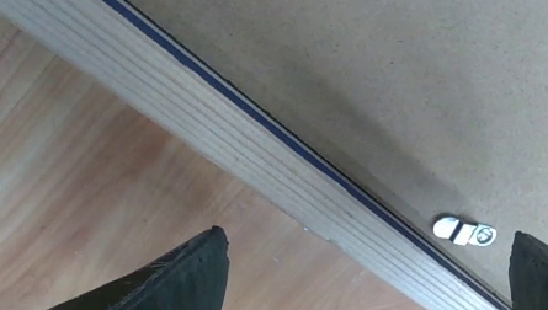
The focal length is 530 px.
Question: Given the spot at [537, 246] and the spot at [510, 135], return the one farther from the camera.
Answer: the spot at [510, 135]

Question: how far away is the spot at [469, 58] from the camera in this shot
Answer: 5.6 inches

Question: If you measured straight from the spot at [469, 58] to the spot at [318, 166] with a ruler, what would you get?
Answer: 2.1 inches

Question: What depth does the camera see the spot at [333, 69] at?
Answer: 5.6 inches

